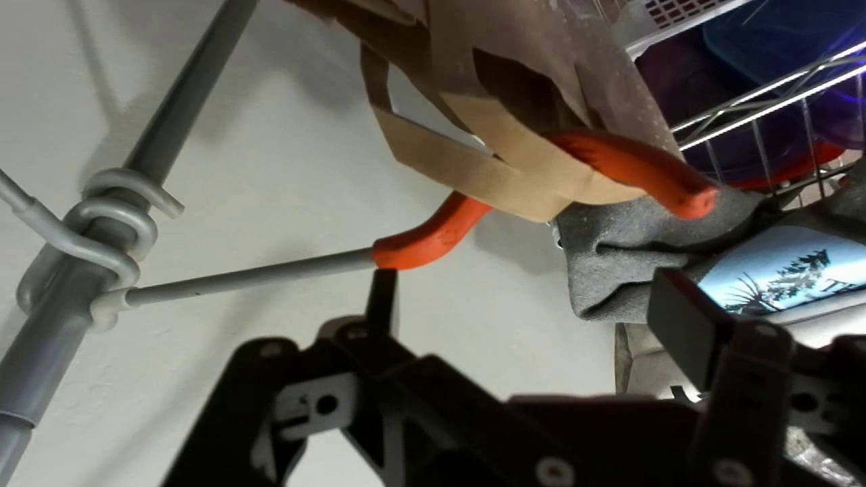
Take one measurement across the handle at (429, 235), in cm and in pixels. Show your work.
Actual size ≈ 4.9 cm
Edges: (379, 267), (481, 203)
Size in the image = √((481 - 379)² + (267 - 203)²) = 120 px
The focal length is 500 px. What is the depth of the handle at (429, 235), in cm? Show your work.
Distance = focal length · actual size / size in the image = 500 · 4.9 / 120 = 20.4 cm
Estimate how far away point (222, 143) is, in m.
0.619
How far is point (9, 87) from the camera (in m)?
0.462
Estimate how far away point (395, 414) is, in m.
0.093
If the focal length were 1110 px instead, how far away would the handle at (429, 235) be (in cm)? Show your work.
Distance = focal length · actual size / size in the image = 1110 · 4.9 / 120 = 45.3 cm
